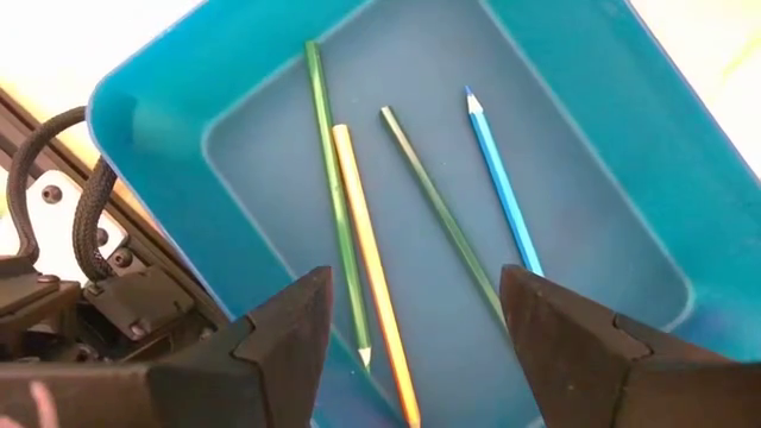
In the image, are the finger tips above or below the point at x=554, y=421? above
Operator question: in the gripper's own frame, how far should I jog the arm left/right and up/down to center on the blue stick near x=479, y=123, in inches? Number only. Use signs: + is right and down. (1.6, -1.3)
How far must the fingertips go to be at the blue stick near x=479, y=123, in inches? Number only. 4.7
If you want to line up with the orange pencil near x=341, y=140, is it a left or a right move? left
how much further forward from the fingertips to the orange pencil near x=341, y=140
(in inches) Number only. 4.2
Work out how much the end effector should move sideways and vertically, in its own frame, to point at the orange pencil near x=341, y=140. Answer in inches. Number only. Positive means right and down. (-1.3, -1.0)
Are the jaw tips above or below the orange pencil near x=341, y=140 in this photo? below
